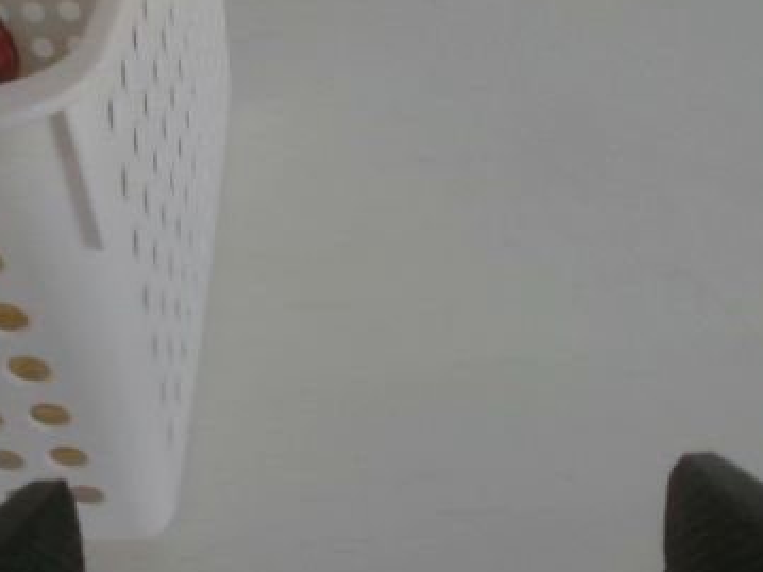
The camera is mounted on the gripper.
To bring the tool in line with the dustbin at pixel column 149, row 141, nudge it left.
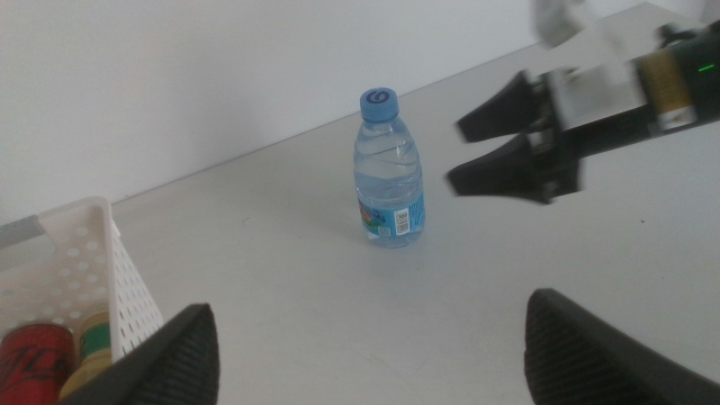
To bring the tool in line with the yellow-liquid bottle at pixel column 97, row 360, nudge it left.
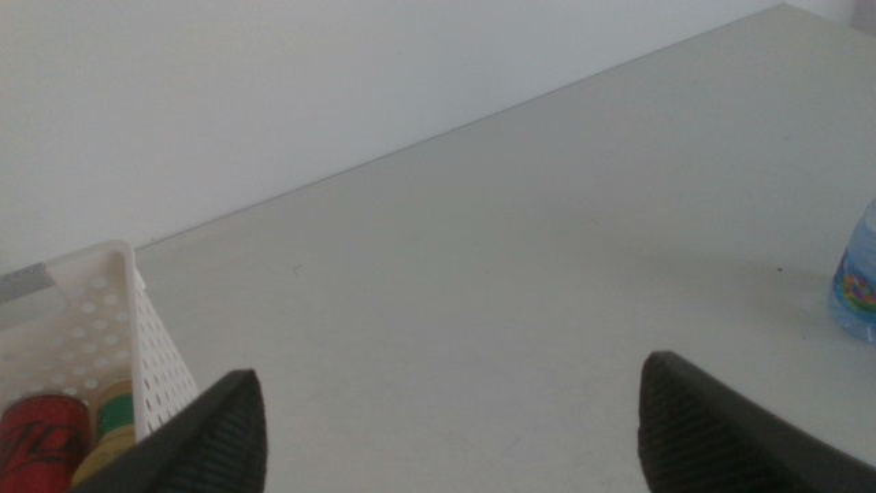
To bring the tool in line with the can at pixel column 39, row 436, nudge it left.
